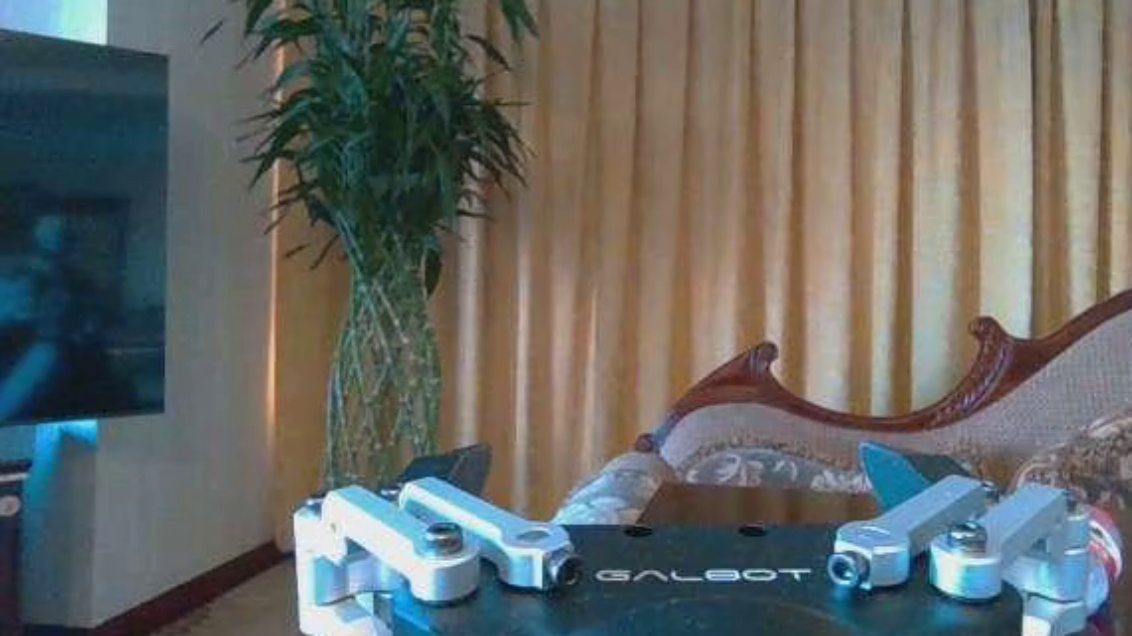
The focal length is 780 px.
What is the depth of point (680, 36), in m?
2.703
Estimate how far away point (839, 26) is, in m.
2.601
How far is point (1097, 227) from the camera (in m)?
2.472
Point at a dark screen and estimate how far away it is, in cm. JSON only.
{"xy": [80, 227], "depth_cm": 194.0}
